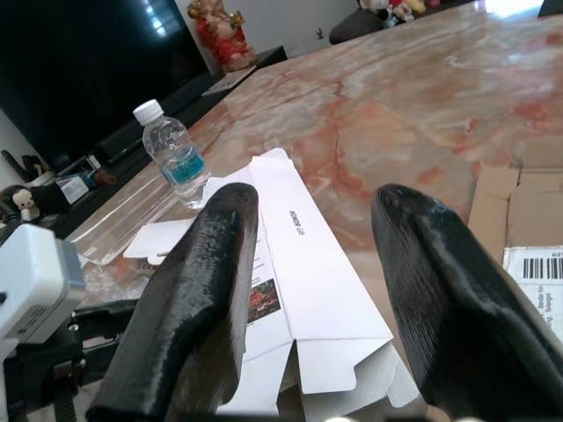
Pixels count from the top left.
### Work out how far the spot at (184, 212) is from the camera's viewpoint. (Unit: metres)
Roughly 0.438 m from the viewpoint.

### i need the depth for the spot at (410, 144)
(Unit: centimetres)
It's about 36.8 cm away.

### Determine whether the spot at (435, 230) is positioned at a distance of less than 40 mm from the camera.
no

